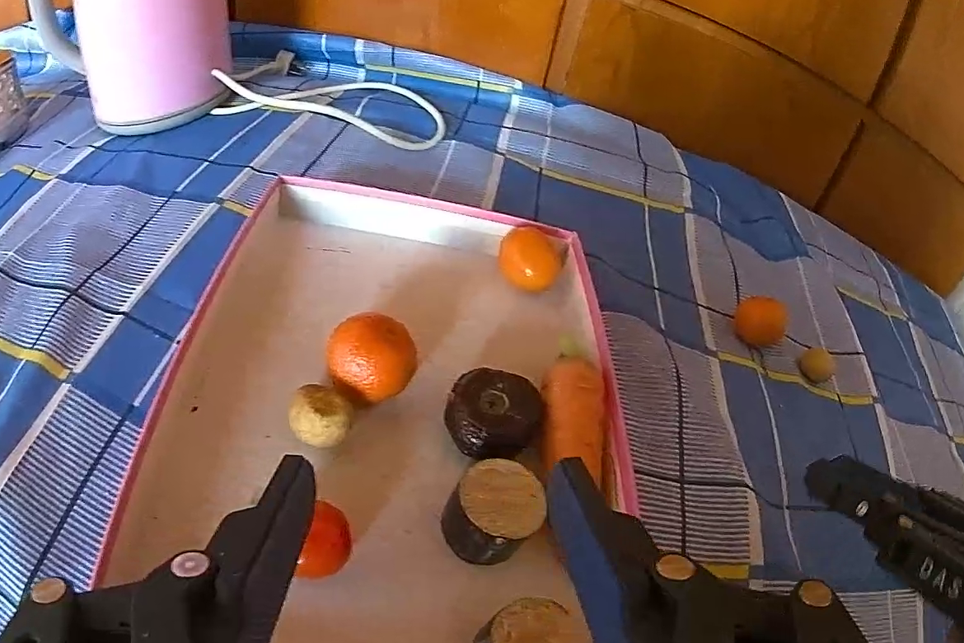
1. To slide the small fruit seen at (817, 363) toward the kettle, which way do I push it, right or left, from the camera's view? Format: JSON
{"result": "left"}
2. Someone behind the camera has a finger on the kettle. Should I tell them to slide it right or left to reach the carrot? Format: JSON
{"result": "right"}
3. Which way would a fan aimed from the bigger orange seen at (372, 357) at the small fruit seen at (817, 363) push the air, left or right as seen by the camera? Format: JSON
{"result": "right"}
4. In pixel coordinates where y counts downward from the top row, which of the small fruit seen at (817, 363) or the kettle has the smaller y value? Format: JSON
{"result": "the kettle"}
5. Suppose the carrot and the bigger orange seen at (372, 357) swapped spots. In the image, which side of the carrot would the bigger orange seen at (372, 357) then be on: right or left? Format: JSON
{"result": "right"}
